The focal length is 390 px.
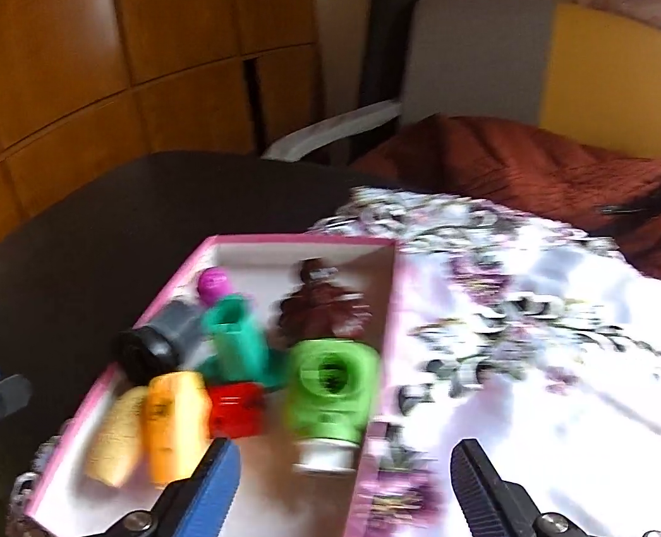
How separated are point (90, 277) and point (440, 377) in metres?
0.411

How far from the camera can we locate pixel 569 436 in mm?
196

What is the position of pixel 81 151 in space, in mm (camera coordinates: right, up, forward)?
(-623, 328, 812)

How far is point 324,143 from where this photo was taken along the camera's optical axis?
2.714 feet

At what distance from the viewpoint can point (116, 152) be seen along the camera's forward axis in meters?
0.899

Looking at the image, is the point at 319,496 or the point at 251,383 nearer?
the point at 319,496

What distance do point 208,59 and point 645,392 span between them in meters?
1.247

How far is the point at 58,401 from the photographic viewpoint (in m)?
0.256

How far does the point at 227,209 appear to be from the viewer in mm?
497

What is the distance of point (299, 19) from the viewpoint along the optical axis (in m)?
1.238

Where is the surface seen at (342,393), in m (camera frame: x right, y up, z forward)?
(0.006, -0.065, 0.194)

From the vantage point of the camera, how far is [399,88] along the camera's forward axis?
105.5 cm

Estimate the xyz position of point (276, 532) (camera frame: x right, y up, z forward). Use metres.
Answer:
(-0.030, -0.136, 0.168)

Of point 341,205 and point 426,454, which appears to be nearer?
point 426,454

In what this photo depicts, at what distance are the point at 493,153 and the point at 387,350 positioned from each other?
1.863 feet

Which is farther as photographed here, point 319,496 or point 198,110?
point 198,110

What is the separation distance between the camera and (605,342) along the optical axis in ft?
0.840

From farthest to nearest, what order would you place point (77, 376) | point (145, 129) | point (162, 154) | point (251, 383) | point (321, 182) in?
point (145, 129) > point (162, 154) > point (321, 182) > point (77, 376) > point (251, 383)

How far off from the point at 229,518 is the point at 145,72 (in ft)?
3.538

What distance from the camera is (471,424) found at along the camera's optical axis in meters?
0.218

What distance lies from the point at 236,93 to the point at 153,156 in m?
0.471

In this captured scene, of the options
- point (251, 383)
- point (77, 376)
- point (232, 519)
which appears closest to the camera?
point (232, 519)

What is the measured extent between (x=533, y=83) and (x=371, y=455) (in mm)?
911
